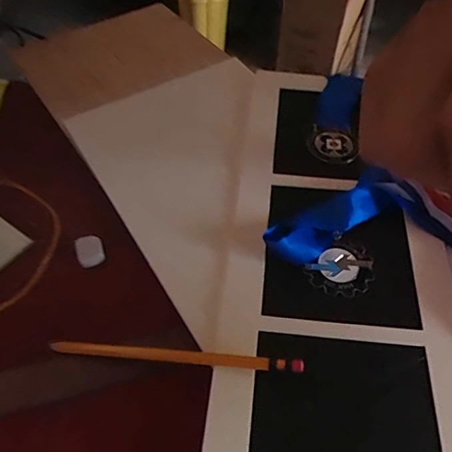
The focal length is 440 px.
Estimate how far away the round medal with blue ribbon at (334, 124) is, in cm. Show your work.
Edge pixels: (338, 73), (331, 163)
Physical size: about 8.3 cm
Apparent size = sqrt((338 - 331)^2 + (163 - 73)^2) = 90 px
Distance = focal length * physical size / apparent size = 440 * 8.3 / 90 = 40.6 cm
